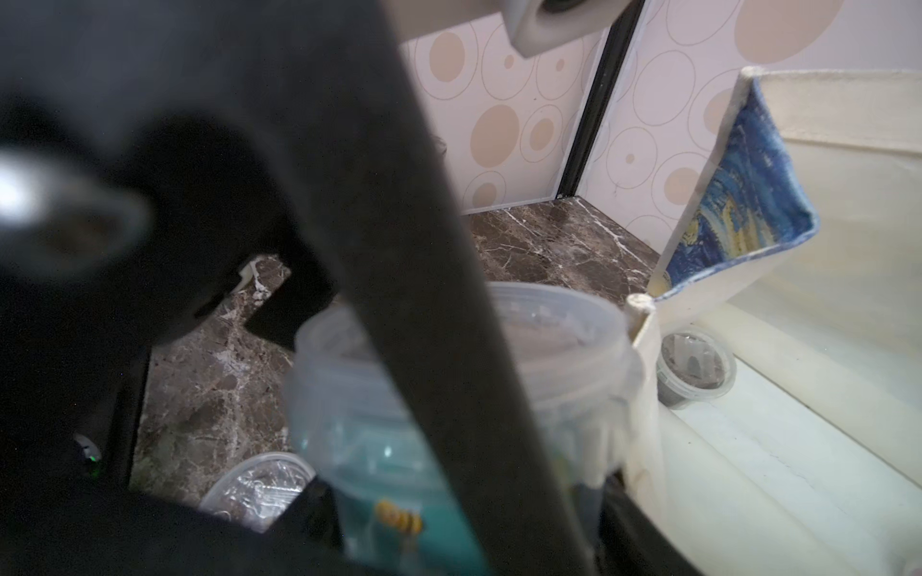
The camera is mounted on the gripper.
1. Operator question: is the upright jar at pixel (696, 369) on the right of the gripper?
yes
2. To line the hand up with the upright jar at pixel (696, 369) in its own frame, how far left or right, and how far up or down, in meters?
right by 0.223 meters, down by 0.116 meters
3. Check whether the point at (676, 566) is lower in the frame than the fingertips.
yes
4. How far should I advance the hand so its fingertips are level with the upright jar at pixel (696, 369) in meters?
approximately 0.181 meters
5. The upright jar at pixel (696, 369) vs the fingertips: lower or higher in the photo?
higher
